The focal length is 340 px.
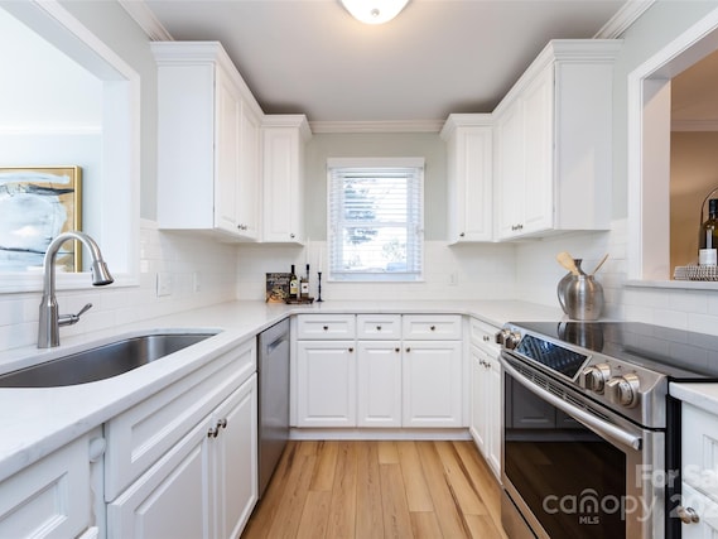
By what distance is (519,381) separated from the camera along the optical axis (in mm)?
1395

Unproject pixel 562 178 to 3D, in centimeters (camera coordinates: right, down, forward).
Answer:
(112, -50, 184)

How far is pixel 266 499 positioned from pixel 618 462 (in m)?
1.62

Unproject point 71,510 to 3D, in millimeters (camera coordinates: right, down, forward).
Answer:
(-500, 418, 587)

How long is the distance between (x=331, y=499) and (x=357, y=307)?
1.13m

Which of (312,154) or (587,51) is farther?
(312,154)

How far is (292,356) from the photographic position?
2325mm

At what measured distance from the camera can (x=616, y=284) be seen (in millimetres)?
1766

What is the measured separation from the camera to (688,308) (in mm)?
1396

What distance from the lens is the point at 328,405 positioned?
7.67 ft

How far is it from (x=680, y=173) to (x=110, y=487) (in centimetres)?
418

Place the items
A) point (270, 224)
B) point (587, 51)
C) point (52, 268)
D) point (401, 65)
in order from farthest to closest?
point (270, 224) > point (401, 65) > point (587, 51) > point (52, 268)

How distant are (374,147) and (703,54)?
2080 mm

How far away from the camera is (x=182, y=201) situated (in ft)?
6.26

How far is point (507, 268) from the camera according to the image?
293cm

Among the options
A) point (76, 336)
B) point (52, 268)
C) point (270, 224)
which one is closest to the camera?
point (52, 268)

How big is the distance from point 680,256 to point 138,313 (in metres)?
3.96

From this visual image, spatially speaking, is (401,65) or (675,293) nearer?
(675,293)

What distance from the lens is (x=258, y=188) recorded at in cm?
260

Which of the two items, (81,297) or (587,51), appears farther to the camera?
(587,51)

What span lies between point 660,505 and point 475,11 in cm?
209

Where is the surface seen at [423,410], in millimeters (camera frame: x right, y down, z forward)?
(448, 984, 2332)

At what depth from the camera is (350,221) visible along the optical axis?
3.03 meters
